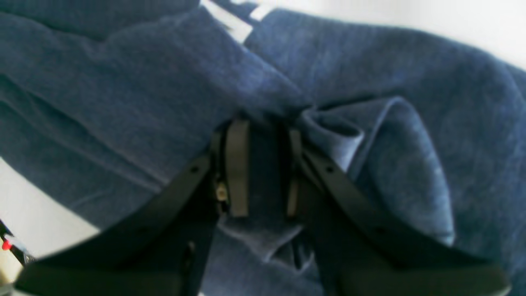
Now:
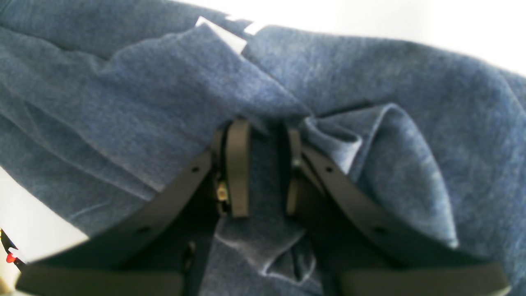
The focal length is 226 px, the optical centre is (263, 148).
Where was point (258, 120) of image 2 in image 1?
[260, 113]
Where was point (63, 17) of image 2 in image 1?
out of view
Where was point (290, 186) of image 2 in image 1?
on the gripper
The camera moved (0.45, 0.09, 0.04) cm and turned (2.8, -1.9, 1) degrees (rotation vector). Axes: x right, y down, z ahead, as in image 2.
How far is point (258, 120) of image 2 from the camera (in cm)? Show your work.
In image 1: (260, 113)
Lens distortion: small
With the camera's turn undone = (260, 113) rotated by (-2.8, 1.9, -1) degrees = (267, 124)
Disparity in x = 267 - 258 = 9 px, too small to triangulate
Depth by eye ≈ 11.1 cm
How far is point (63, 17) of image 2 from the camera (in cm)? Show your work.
In image 1: out of view, so can't triangulate
Depth by eye ≈ 14.2 cm
